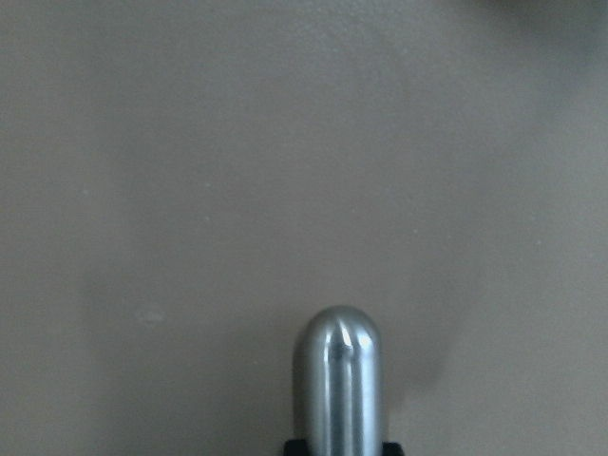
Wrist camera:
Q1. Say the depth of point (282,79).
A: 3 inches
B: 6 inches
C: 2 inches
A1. B: 6 inches

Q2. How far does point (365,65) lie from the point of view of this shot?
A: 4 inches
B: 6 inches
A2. B: 6 inches

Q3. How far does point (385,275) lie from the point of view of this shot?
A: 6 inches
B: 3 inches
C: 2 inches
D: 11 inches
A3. A: 6 inches

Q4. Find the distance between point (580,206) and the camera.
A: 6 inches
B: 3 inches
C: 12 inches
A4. A: 6 inches

